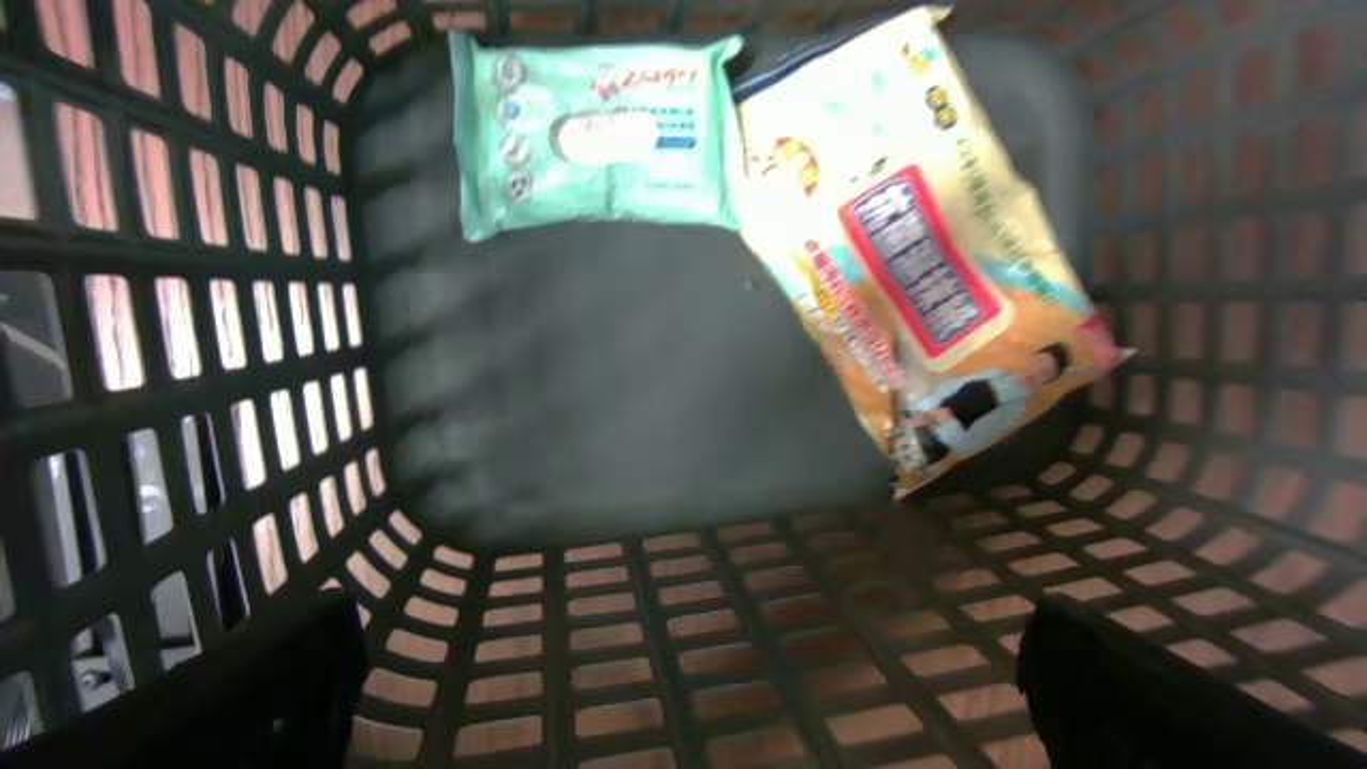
0.06 metres wide hole, the bag at (893, 225) pass or not
Format: JSON

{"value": false}

Camera distance of the bag at (893, 225)? [meters] Round it. Format: JSON

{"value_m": 0.32}

The mint-green pack is how far from the camera? [meters] Round it. Format: JSON

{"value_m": 0.29}

How long is the bag at (893, 225) in actual size? [meters] Round it. Format: JSON

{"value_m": 0.20}

